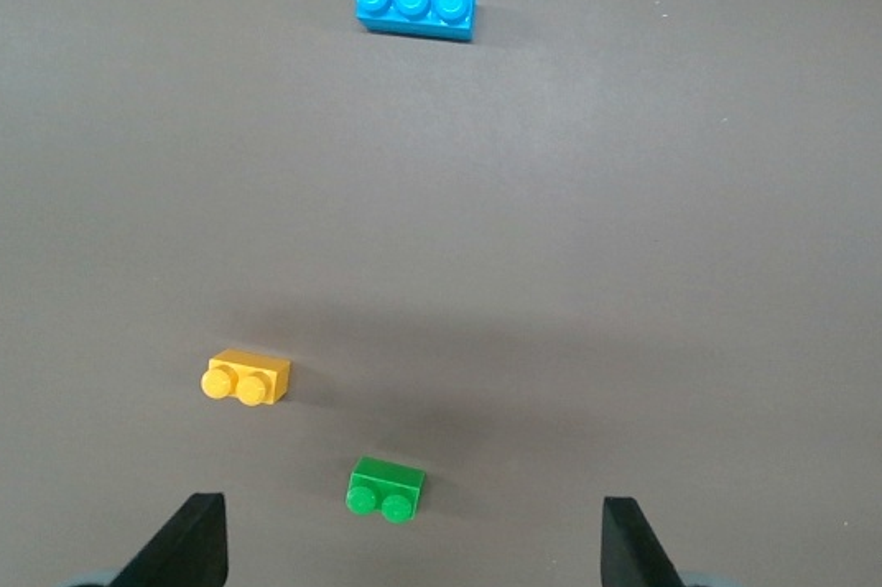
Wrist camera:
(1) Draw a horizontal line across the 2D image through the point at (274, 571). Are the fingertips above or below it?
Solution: In the 2D image, the fingertips are above the point at (274, 571).
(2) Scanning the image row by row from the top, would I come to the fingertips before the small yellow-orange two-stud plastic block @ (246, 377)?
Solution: No.
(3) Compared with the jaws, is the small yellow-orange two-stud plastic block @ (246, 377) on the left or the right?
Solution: For the small yellow-orange two-stud plastic block @ (246, 377), it's left.
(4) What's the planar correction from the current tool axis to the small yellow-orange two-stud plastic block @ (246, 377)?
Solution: To center the small yellow-orange two-stud plastic block @ (246, 377) on the tool axis, the gripper moves 0.173 metres to the left and 0.064 metres down.
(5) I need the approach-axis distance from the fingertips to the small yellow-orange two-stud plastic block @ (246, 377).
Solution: 0.381 metres or so.
